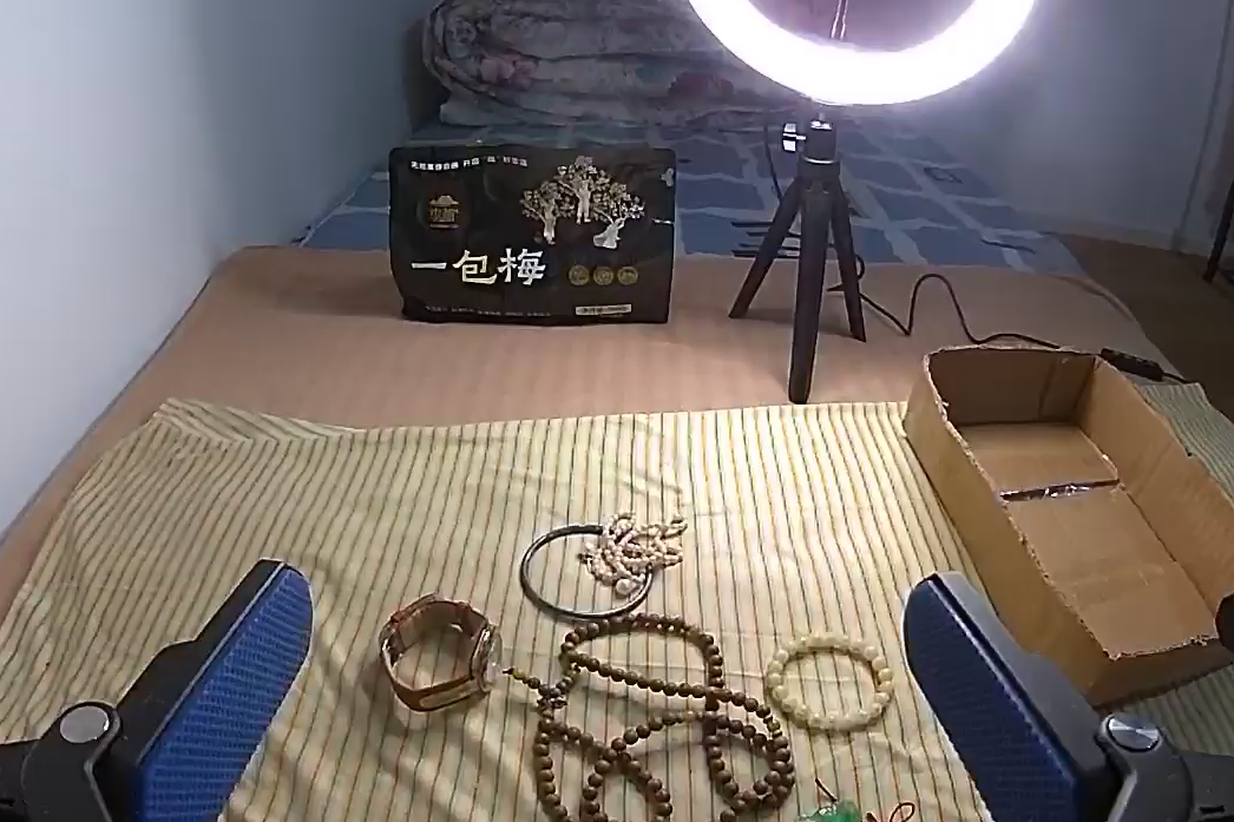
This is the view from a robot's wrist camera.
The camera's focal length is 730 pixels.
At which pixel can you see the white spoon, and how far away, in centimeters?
I don't see the white spoon anywhere in the frame.
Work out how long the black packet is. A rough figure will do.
Approximately 23 centimetres.
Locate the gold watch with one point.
x=438, y=655
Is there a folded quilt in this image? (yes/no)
yes
